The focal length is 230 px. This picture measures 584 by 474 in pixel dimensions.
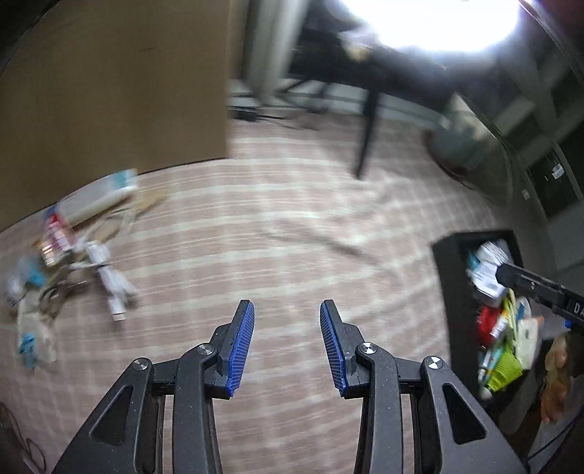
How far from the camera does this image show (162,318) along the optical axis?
7.47 inches

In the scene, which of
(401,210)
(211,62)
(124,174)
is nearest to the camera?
(211,62)

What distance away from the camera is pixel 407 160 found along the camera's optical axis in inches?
14.08

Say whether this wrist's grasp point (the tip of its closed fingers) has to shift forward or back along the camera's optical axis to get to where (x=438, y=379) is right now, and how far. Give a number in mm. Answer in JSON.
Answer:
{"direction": "back", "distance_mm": 75}

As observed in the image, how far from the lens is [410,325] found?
0.244 metres

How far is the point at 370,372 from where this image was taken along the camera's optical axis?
0.067 m

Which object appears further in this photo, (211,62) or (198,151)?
(198,151)

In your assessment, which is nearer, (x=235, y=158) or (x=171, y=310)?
(x=171, y=310)

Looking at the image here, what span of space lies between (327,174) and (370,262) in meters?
0.133

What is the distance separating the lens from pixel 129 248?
20.4cm

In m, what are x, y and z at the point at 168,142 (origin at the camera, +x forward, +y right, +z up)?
(0.208, -0.139, 0.117)

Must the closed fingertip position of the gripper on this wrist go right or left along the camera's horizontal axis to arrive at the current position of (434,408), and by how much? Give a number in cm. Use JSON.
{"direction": "right", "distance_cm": 4.5}

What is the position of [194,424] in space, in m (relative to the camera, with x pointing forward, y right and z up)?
(0.047, -0.029, -0.054)

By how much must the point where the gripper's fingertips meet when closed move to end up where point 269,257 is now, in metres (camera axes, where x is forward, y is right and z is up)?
(0.105, -0.022, 0.022)

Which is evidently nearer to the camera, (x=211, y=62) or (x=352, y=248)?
(x=211, y=62)

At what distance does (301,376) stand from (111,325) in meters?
0.208

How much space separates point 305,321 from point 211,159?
224 millimetres

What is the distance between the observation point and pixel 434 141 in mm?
379

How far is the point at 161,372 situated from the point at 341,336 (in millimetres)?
78

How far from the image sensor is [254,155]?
0.919ft

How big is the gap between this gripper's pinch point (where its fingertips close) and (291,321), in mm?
96

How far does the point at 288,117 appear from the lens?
326 mm

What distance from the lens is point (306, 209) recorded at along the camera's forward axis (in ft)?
0.875

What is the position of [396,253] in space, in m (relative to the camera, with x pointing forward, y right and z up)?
(0.276, 0.141, -0.011)

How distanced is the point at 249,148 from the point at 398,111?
394 millimetres

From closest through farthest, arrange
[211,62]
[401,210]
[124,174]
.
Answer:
[211,62] → [124,174] → [401,210]

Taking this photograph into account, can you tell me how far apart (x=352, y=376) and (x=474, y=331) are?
281 mm
